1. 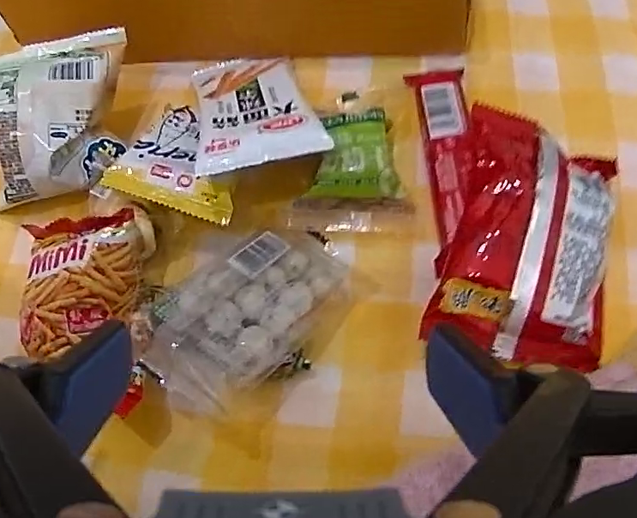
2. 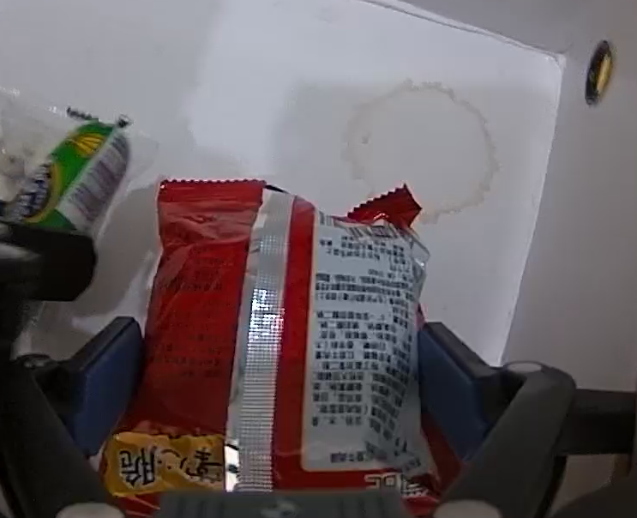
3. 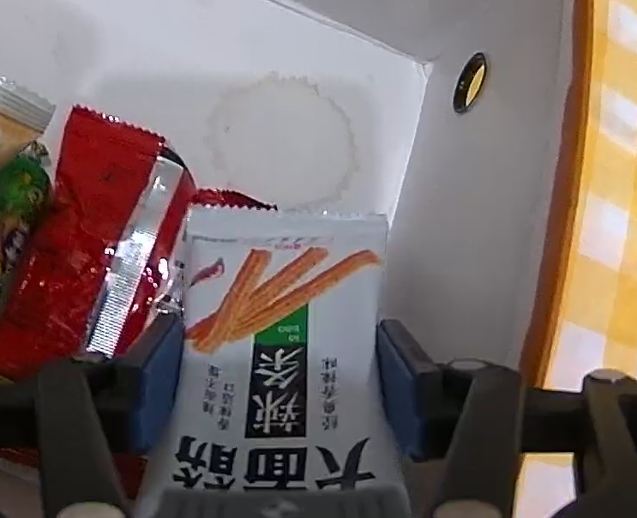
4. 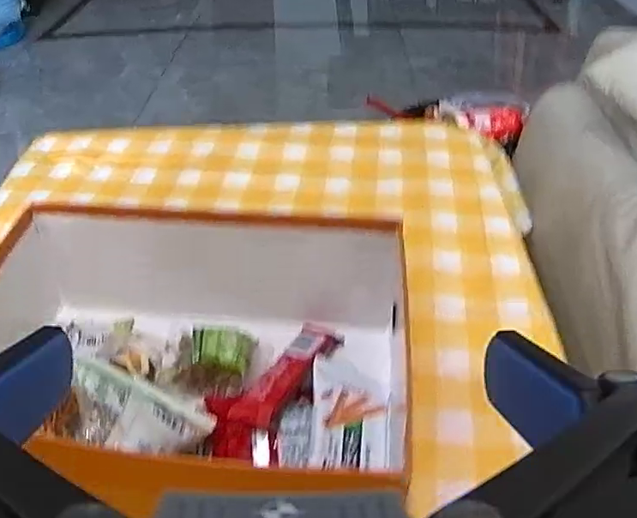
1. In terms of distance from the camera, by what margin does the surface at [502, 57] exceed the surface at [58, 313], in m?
The additional distance from the camera to the surface at [502, 57], beyond the surface at [58, 313], is 1.513 meters.
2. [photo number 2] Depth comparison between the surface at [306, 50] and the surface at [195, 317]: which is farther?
Between the surface at [195, 317] and the surface at [306, 50], the one that lies farther from the camera is the surface at [306, 50].
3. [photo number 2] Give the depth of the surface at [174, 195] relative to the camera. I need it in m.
The z-distance from the camera to the surface at [174, 195] is 0.144 meters.
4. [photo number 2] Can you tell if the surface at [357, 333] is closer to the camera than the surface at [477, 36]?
Yes.
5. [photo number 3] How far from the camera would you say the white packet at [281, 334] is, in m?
The estimated depth of the white packet at [281, 334] from the camera is 0.139 meters.
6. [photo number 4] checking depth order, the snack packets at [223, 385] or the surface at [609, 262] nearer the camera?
From the camera's viewpoint, the closer of the snack packets at [223, 385] and the surface at [609, 262] is the snack packets at [223, 385].
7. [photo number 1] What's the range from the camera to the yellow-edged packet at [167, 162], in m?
The range from the camera to the yellow-edged packet at [167, 162] is 0.311 meters.
